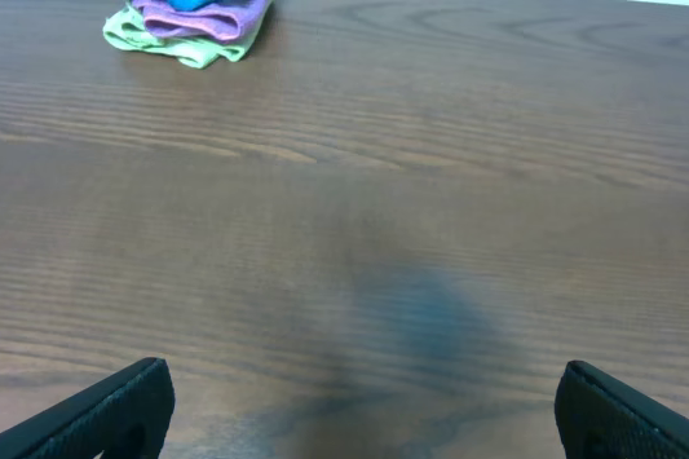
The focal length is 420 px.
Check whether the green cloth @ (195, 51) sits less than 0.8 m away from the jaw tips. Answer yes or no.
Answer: yes
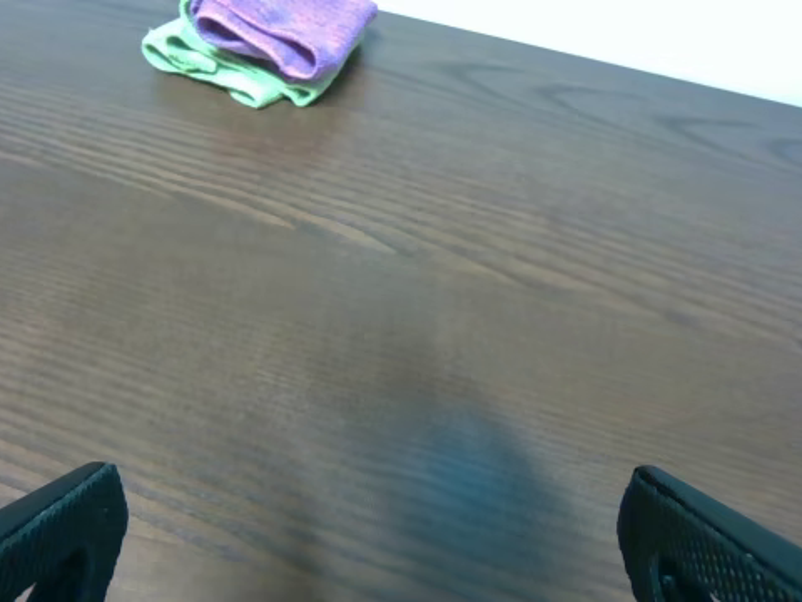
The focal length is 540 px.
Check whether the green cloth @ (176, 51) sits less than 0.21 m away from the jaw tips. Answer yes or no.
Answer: no
